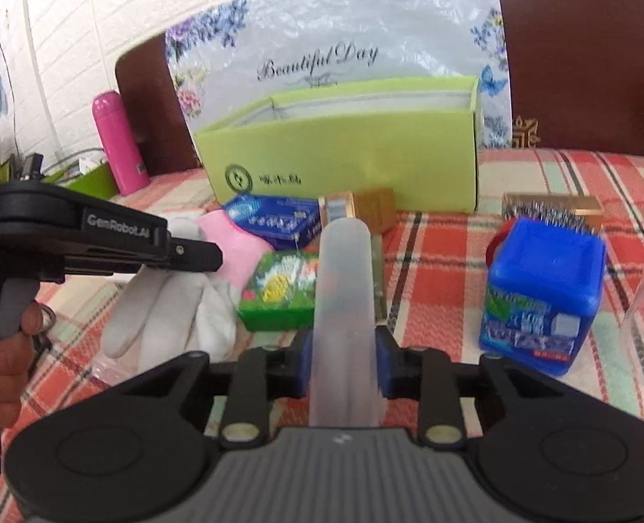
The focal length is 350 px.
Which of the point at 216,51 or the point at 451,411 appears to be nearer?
the point at 451,411

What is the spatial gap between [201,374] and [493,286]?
122mm

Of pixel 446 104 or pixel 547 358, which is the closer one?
pixel 547 358

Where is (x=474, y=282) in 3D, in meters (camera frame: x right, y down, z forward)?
(0.098, 0.014, 0.208)

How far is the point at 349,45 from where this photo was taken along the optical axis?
36.5 centimetres

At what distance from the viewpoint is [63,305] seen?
29.2 centimetres

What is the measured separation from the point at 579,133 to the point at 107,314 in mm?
554

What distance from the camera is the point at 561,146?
0.34 m

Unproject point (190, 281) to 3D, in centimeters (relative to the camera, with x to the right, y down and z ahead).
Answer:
(-7.4, 1.2, 18.5)

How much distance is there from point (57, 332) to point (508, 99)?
0.55m

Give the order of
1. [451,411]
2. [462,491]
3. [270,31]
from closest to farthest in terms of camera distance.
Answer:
1. [462,491]
2. [451,411]
3. [270,31]

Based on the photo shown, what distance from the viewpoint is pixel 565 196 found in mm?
213

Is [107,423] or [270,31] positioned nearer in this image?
[107,423]

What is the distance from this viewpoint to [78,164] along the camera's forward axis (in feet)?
2.10

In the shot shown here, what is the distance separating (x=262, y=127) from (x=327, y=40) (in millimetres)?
184

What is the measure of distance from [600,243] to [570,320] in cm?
4.9

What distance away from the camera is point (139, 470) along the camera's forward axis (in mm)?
43

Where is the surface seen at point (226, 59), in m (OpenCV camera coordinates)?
(-0.142, -0.288, 0.424)

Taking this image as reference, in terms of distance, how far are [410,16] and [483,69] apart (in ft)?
0.35

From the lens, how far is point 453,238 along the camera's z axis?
24.7 centimetres

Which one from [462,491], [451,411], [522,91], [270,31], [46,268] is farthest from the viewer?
[270,31]

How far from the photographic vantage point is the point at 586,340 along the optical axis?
0.485 ft

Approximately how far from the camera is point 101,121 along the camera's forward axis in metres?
0.49
